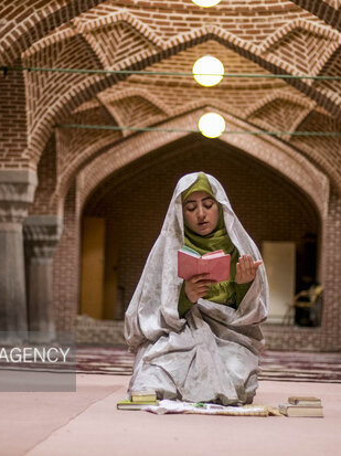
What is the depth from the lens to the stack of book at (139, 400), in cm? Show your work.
Edges: (116, 403), (158, 403)
Physical size parallel to the image plane ≈ 21.0 cm
Apparent size = 158 − 116 = 42 px
Focal length ≈ 1020 px
Distance = focal length × physical size ÷ apparent size = 1020 × 21.0 ÷ 42 = 510.0 cm
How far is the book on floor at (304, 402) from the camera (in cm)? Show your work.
Edges: (287, 400), (321, 401)
Physical size parallel to the image plane ≈ 17.7 cm
Apparent size = √((321 − 287)² + (401 − 400)²) = 34 px
Distance = focal length × physical size ÷ apparent size = 1020 × 17.7 ÷ 34 = 531.0 cm
